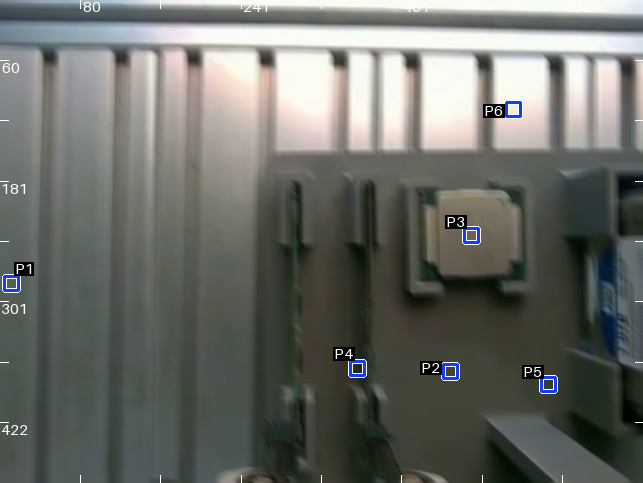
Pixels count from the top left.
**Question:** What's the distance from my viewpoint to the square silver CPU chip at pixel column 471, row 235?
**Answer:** 27 cm

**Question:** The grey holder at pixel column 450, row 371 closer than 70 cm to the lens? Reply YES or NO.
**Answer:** YES

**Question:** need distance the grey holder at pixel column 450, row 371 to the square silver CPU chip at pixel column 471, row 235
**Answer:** 7 cm

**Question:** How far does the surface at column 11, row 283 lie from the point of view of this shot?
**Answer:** 28 cm

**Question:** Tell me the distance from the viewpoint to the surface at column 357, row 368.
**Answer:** 28 cm

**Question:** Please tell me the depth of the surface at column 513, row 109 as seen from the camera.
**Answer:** 30 cm

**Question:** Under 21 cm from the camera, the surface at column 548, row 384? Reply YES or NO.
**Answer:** NO

